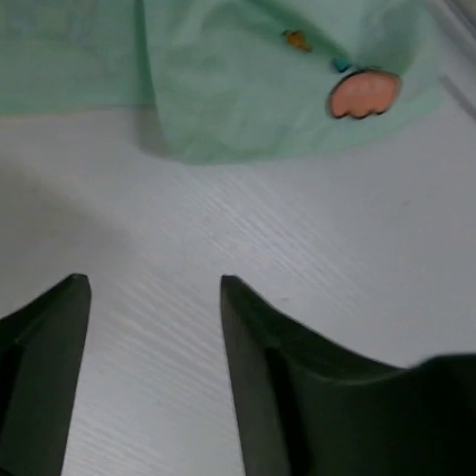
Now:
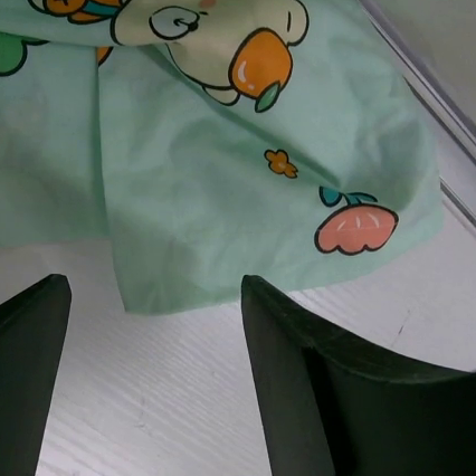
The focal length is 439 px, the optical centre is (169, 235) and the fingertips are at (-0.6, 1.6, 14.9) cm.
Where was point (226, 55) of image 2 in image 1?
out of view
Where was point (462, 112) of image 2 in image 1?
[467, 10]
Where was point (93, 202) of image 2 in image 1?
[139, 73]
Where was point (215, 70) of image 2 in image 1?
out of view
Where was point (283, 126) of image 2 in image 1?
[298, 6]
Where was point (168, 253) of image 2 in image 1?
[202, 117]
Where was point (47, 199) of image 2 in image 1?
[101, 69]
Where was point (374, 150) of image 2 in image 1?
[379, 26]
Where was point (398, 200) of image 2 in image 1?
[400, 66]
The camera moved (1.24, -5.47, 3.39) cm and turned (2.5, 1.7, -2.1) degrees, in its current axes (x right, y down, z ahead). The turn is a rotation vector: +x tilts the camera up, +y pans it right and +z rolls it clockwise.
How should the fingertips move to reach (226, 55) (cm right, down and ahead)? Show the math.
Same point in image 1: out of view, so can't triangulate
Depth ≈ 16.5 cm
Right of the camera = (x - centre x) · depth / focal length = (226 - 169) · 16.5 / 439 = 2.1 cm
Down from the camera = (y - centre y) · depth / focal length = (55 - 235) · 16.5 / 439 = -6.8 cm
Offset = (right, down, depth) - fingertips = (2.1, -6.8, 16.5) - (-0.6, 1.6, 14.9) = (2.7, -8.4, 1.6) cm
Between the fingers? no
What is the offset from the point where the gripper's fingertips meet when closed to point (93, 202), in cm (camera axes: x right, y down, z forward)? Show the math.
Same point in image 1: (139, 73)
Lens distortion: small
With the camera's turn undone = (139, 73) rotated by (-2.5, -1.7, 2.1) degrees = (132, 93)
Shift in y = 93 - 202 = -109 px
Pixels from centre = 93 - 235 = -142 px
Depth = (focal length · move down - pixels from centre · move ahead) / shift = (439 · (-5.47) - (-142) · 3.39) / (-109) = (-2401.33 - (-481.38)) / (-109) = -1919.95 / (-109) = 17.6 cm
Right of the camera = (x - centre x) · depth / focal length = (93 - 169) · 17.6 / 439 = -3.0 cm
Down from the camera = (y - centre y) · depth / focal length = (202 - 235) · 17.6 / 439 = -1.3 cm
Offset = (right, down, depth) - fingertips = (-3.0, -1.3, 17.6) - (-0.6, 1.6, 14.9) = (-2.4, -2.9, 2.7) cm
Between the fingers? no
